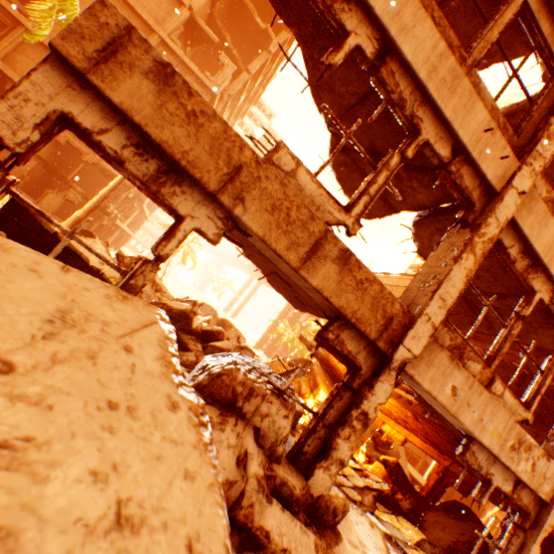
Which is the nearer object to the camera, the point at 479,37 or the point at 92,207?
the point at 479,37

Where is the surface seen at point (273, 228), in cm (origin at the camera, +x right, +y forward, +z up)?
(-3, 360, 53)

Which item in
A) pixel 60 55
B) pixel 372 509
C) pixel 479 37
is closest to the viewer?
pixel 60 55

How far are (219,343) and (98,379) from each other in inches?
256

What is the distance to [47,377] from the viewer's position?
155 centimetres

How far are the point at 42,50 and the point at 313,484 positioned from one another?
97.2 ft

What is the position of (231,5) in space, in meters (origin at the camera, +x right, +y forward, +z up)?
(-4.02, 30.00, 24.61)

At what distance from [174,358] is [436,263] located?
4.02 metres

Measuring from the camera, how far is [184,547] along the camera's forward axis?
4.58ft

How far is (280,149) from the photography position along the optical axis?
3.69 metres

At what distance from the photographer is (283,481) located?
354cm

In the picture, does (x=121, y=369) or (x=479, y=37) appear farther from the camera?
(x=479, y=37)

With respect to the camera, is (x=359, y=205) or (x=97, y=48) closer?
(x=97, y=48)

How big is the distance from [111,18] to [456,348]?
5.76 meters

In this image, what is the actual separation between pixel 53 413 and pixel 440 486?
14.6m

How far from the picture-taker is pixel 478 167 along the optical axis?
4589mm

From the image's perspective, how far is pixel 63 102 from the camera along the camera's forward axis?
9.84 ft

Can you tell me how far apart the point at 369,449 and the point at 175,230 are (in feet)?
60.6

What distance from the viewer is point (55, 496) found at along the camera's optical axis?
3.91 feet

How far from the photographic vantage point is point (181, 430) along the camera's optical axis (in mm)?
1946

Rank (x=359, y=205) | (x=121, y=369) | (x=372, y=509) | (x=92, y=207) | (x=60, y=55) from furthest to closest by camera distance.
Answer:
(x=92, y=207), (x=372, y=509), (x=359, y=205), (x=60, y=55), (x=121, y=369)

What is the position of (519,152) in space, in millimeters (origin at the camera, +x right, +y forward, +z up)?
(3901, 5026, 1984)

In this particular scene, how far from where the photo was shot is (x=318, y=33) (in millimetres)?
4996
